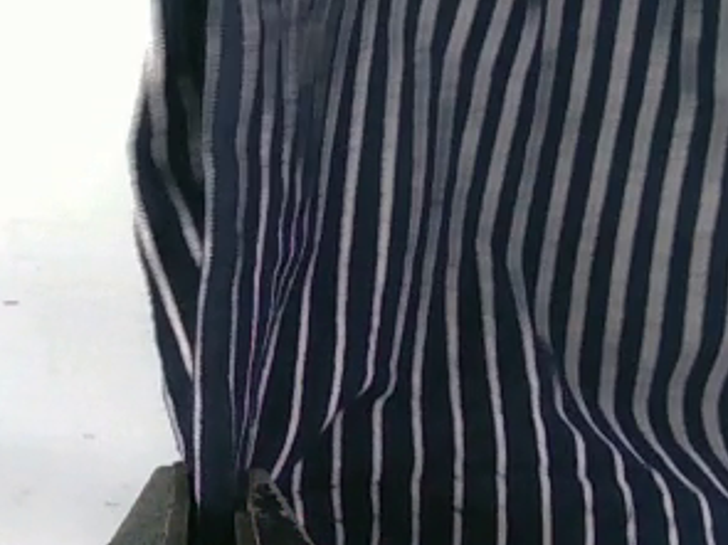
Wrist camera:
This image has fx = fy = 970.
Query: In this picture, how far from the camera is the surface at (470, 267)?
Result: About 18.4 centimeters
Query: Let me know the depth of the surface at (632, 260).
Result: About 18.6 centimeters
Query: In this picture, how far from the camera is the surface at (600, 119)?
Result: About 18.5 centimeters
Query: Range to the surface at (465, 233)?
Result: About 18.4 centimeters
